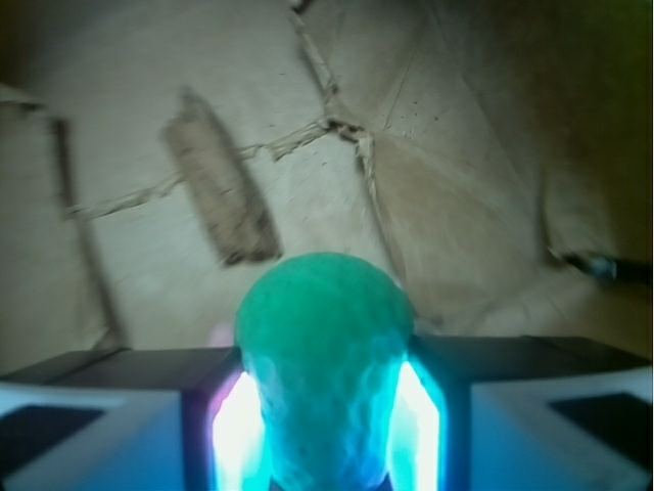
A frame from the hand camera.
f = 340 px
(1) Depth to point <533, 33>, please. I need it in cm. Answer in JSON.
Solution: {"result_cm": 10}
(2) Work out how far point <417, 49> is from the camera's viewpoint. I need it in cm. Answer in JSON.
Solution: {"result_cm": 12}
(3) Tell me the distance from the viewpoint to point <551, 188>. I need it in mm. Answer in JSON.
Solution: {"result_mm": 113}
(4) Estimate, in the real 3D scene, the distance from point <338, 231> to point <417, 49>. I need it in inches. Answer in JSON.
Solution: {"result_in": 3}
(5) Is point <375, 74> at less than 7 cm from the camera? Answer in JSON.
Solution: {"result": false}
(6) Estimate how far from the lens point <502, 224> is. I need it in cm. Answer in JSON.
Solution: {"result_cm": 12}
